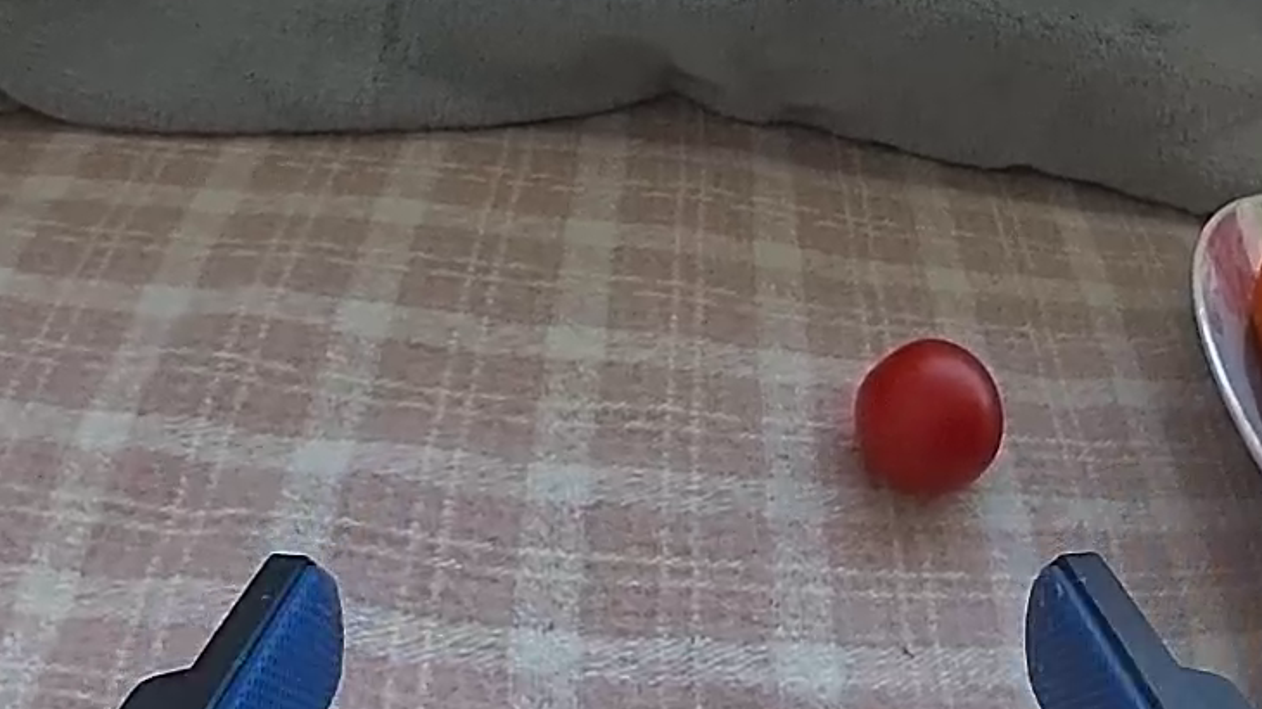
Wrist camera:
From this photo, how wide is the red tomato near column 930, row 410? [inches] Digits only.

1.3

